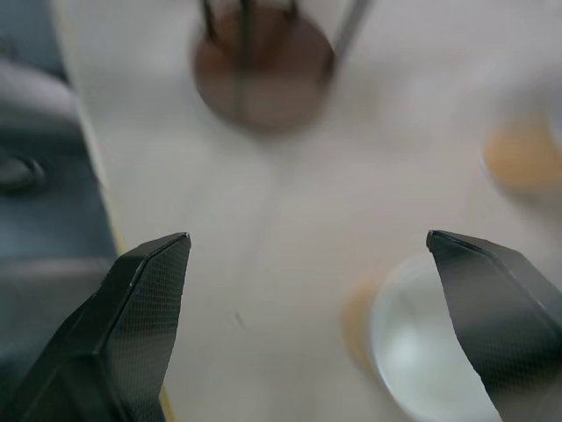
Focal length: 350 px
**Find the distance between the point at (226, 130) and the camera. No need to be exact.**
approx. 10 inches

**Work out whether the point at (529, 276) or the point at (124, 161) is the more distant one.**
the point at (124, 161)

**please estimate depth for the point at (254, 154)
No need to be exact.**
approx. 10 inches

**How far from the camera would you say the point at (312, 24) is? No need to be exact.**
approx. 11 inches

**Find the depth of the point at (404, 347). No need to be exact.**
approx. 9 inches

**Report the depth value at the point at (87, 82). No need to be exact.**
approx. 9 inches

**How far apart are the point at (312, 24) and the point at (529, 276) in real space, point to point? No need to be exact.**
approx. 10 inches

